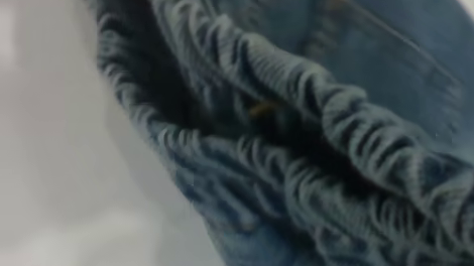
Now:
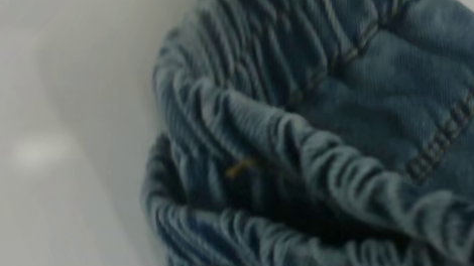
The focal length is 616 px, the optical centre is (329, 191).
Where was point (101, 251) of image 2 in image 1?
out of view
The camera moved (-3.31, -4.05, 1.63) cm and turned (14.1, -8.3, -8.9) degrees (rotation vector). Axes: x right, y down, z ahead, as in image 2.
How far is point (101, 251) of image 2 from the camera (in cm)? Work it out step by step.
In image 1: out of view, so can't triangulate
Depth by eye ≈ 18.3 cm
